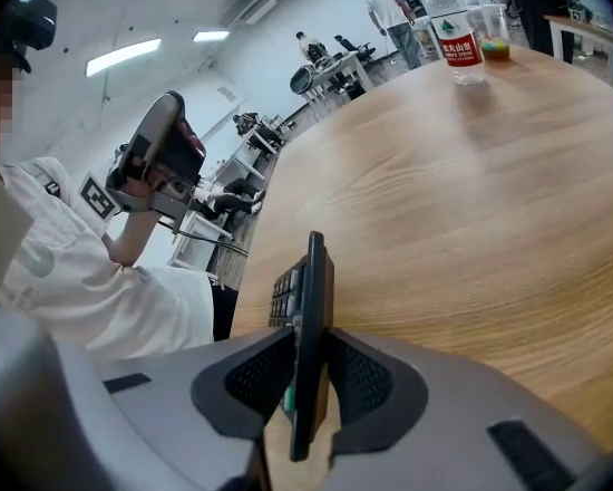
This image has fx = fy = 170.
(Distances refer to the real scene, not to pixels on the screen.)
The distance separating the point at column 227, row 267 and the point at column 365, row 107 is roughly 90.6 inches.
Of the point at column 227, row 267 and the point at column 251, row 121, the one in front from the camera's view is the point at column 227, row 267.
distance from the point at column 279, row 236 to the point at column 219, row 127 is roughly 159.3 inches
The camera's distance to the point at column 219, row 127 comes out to 114.9 inches.
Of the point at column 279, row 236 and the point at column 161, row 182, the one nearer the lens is the point at column 161, row 182.
